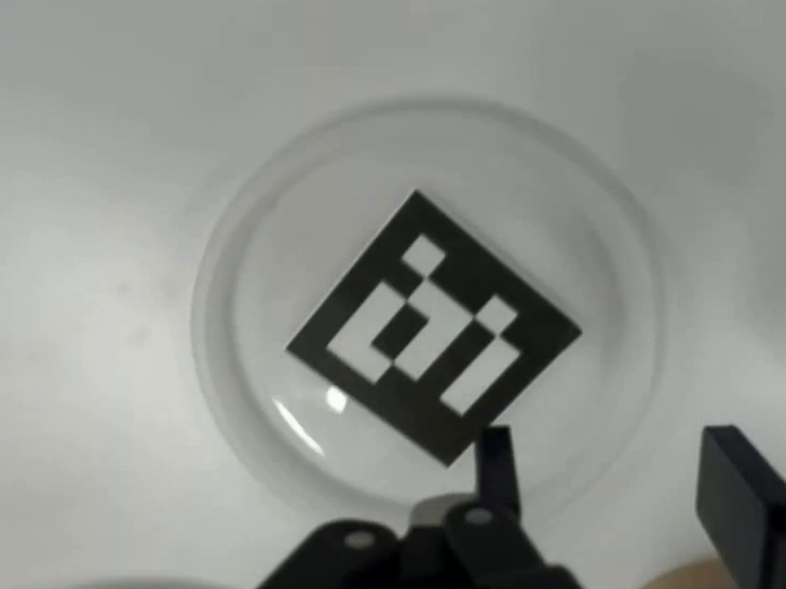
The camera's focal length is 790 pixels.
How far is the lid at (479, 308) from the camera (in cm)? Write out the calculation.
True span ≈ 12.4 cm
Edges: (194, 323), (662, 299)
Apparent span = sqrt((662 - 194)^2 + (323 - 299)^2) = 469 px
Depth = focal length * true span / apparent span = 790 * 12.4 / 469 = 20.9 cm
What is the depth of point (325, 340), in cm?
21.3
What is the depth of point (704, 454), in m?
0.166
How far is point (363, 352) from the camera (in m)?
0.214
